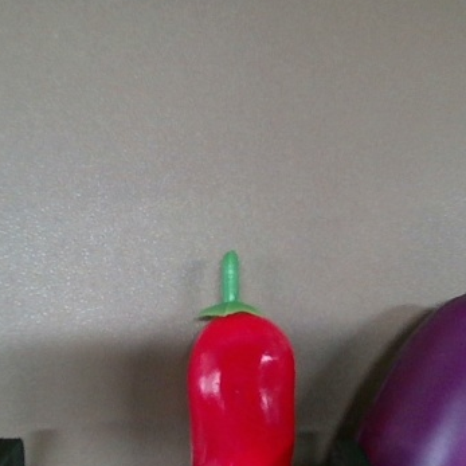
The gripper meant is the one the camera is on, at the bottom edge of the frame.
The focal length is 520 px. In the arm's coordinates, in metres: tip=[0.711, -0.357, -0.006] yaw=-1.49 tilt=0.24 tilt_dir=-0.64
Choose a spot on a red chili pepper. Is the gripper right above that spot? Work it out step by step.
Red chili pepper: at (242, 437)
Where the gripper would land: (179, 451)
Gap right in the image ≈ 0.016 m
Gap up in the image ≈ 0.010 m
Image right, in the arm's axes = (cos(yaw), sin(yaw)) = (cos(-1.49), sin(-1.49)) = (0.081, -0.997)
Image up, in the arm's axes = (-sin(yaw), cos(yaw)) = (0.997, 0.081)
Move = gap right × image right + gap up × image up = 0.016 × (0.081, -0.997) + 0.010 × (0.997, 0.081) = (0.011, -0.015) m
Target = tip + move = (0.711, -0.357) + (0.011, -0.015) = (0.722, -0.372) m
Length of the move = √(0.011² + (-0.015)²) = 0.019 m
Lined up (within 0.02 m)? 0.019 < 0.02, so yes
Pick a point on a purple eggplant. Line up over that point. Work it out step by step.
Purple eggplant: at (445, 415)
Where the gripper would land: (179, 451)
Gap right in the image ≈ 0.072 m
Gap up in the image ≈ 0.013 m
Image right, in the arm's axes = (cos(yaw), sin(yaw)) = (cos(-1.49), sin(-1.49)) = (0.081, -0.997)
Image up, in the arm's axes = (-sin(yaw), cos(yaw)) = (0.997, 0.081)
Move = gap right × image right + gap up × image up = 0.072 × (0.081, -0.997) + 0.013 × (0.997, 0.081) = (0.019, -0.071) m
Target = tip + move = (0.711, -0.357) + (0.019, -0.071) = (0.730, -0.428) m
Length of the move = √(0.019² + (-0.071)²) = 0.073 m
Lined up already (within 0.02 m)? 0.073 ≥ 0.02, so no
